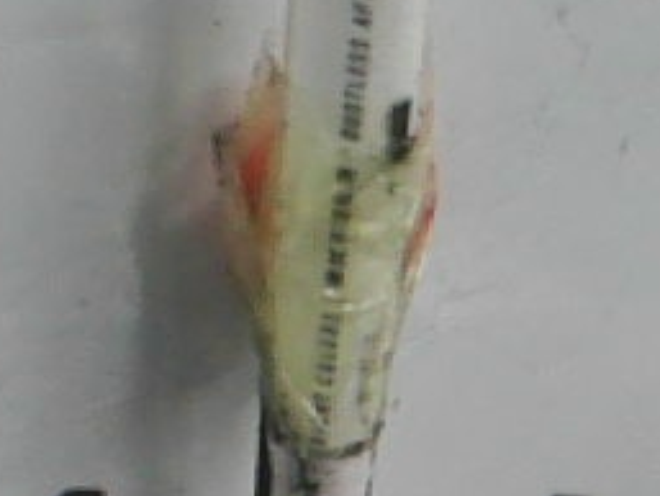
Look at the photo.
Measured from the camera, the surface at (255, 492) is 15.5 cm away.
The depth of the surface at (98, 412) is 15.0 cm.
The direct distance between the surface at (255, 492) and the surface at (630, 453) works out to 7.7 cm.
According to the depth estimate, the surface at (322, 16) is 12.5 cm from the camera.
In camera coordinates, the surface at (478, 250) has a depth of 16.8 cm.
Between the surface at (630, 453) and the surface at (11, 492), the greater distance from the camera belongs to the surface at (630, 453).
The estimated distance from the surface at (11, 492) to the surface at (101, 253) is 3.2 cm.
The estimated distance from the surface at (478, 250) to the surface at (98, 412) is 5.4 cm.
